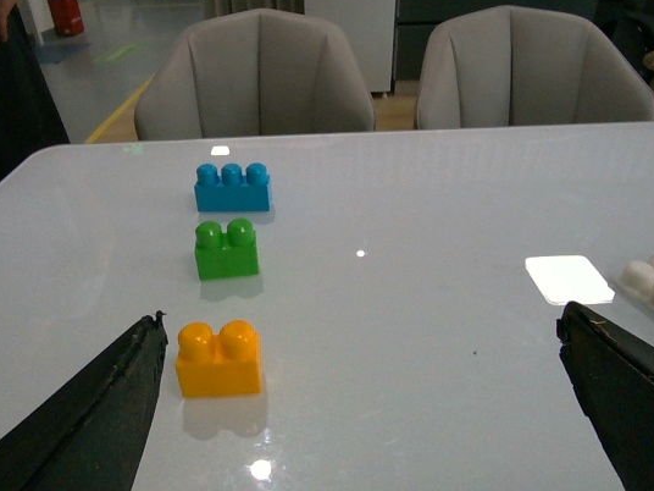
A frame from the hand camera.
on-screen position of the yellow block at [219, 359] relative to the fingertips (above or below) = below
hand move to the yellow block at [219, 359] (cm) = left: 7; down: 22; forward: 18
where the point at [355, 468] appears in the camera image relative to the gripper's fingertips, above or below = below
